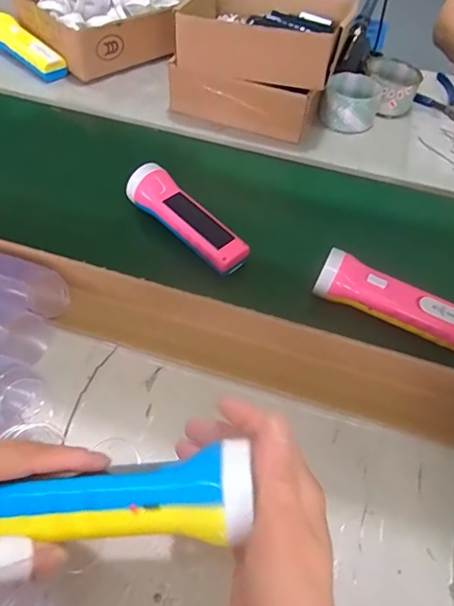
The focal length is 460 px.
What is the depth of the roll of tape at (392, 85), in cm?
72.2
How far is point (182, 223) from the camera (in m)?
0.506
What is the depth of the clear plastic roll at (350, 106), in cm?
68.8
